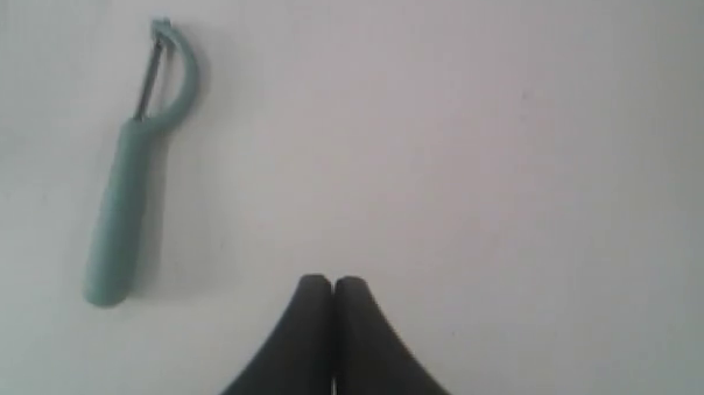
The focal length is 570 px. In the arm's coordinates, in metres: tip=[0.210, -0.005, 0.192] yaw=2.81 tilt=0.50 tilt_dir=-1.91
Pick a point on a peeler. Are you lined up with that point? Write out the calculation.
Peeler: at (114, 251)
Going straight down, the gripper lands at: (319, 276)
Error right in the picture ≈ -0.104 m
Error up in the picture ≈ 0.012 m
Picture right, in the arm's axes = (cos(yaw), sin(yaw)) = (cos(2.81), sin(2.81)) = (-0.946, 0.326)
Picture up, in the arm's axes = (-sin(yaw), cos(yaw)) = (-0.326, -0.946)
Move = error right × picture right + error up × picture up = -0.104 × (-0.946, 0.326) + 0.012 × (-0.326, -0.946) = (0.094, -0.045) m
Goal = tip + move = (0.210, -0.005) + (0.094, -0.045) = (0.304, -0.050) m
Distance to move = √(0.094² + (-0.045)²) = 0.104 m
Lined up (within 0.02 m)? 0.104 ≥ 0.02, so no
